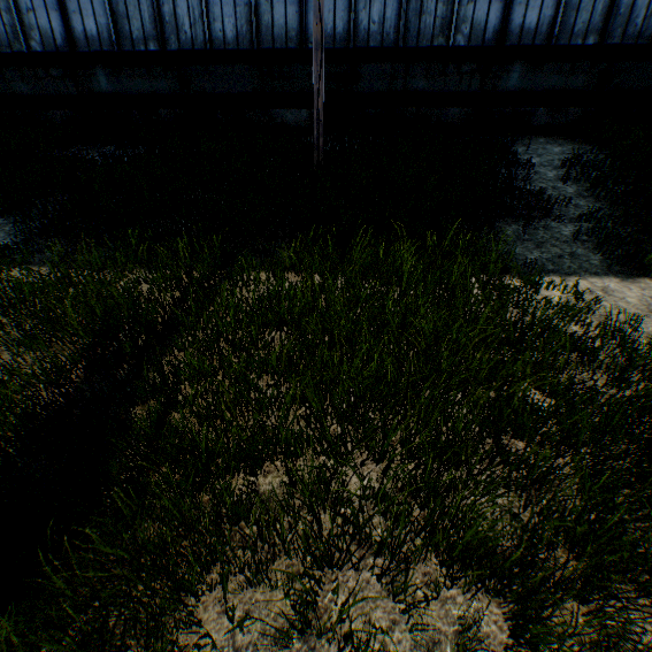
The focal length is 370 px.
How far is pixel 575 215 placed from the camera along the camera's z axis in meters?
7.36

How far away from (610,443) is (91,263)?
6885 mm

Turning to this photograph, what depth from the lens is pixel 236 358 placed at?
434 cm

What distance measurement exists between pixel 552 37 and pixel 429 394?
12.7 meters

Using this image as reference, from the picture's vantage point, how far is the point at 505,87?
1164cm

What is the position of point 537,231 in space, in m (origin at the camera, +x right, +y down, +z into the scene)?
(3.82, -1.72, 6.84)

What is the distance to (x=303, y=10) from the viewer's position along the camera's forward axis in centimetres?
1051

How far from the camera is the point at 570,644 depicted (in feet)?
7.98

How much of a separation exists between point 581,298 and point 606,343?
1.11m

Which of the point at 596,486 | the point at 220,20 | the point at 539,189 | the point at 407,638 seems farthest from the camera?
the point at 220,20

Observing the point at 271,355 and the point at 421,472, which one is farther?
the point at 271,355

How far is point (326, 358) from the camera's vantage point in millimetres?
3900

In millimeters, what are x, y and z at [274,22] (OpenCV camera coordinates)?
(-1552, -8992, 10728)

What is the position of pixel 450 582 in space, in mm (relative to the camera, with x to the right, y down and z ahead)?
(887, 1843, 2712)

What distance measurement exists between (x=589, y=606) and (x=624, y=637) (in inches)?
11.2

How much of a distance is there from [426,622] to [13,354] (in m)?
4.71

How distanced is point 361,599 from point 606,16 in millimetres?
15422

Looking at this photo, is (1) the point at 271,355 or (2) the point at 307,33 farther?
(2) the point at 307,33

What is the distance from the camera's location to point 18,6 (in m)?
10.6

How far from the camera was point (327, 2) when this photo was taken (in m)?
10.5

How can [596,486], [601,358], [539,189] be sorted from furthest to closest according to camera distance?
[539,189] > [601,358] > [596,486]

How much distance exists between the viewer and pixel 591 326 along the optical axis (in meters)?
4.87
